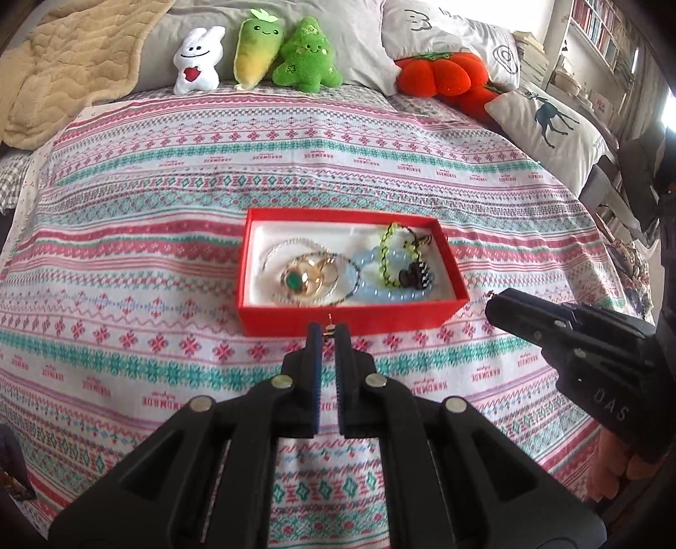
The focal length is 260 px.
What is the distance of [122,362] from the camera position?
146mm

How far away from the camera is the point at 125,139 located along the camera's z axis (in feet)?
0.992

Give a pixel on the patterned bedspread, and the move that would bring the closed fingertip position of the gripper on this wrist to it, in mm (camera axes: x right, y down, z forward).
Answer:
(127, 262), offset (-194, -38, 68)

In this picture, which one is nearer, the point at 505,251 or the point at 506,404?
the point at 506,404

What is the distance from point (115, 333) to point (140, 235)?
11.0cm

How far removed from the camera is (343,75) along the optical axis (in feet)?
1.857

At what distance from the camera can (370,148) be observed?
1.223 feet

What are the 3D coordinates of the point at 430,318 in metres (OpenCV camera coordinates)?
(0.089, 0.045, 0.207)

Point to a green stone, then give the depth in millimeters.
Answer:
(294, 281), 184 millimeters

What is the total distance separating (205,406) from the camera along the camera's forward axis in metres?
0.065

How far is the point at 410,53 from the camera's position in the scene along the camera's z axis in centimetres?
61.6

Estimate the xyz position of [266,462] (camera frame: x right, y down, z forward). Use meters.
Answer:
(-0.014, 0.047, 0.048)

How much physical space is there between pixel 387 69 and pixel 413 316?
29.28 inches

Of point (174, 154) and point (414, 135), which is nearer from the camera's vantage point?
point (174, 154)

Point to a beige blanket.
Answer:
[68, 55]

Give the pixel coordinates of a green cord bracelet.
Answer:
[391, 254]

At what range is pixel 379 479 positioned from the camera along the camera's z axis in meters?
0.145

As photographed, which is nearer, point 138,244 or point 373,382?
point 373,382

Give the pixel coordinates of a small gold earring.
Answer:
(330, 330)

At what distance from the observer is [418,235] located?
240mm

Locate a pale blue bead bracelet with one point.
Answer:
(380,294)

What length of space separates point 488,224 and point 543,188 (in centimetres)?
19.4

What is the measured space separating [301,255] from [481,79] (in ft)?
2.724
